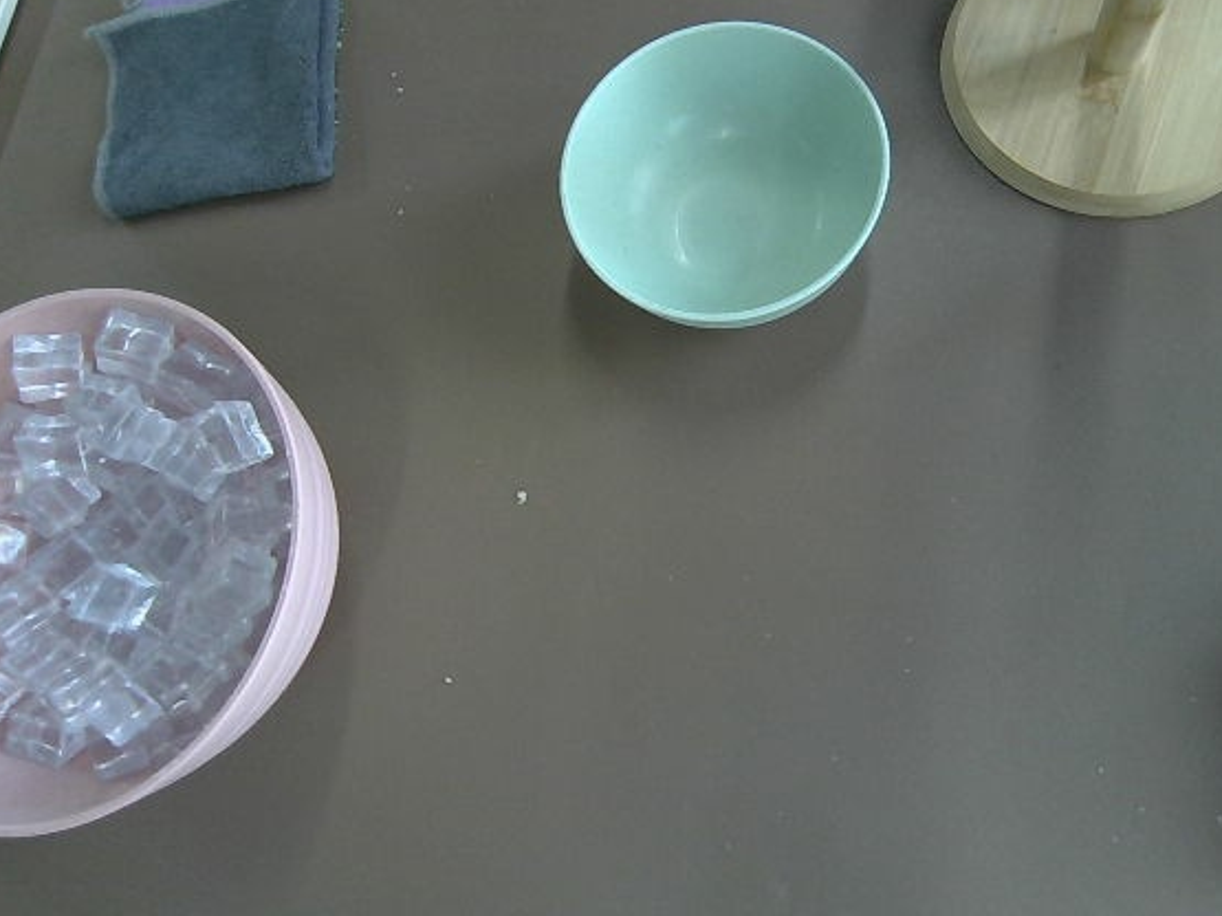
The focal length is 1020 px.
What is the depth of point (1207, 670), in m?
0.387
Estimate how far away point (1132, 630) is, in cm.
39.5
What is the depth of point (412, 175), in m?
0.504
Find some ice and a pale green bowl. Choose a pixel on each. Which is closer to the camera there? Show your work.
Ice: at (49, 360), depth ~ 40.8 cm
Pale green bowl: at (723, 168), depth ~ 46.3 cm
Comparison: 40.8 < 46.3
Closer to the camera: ice
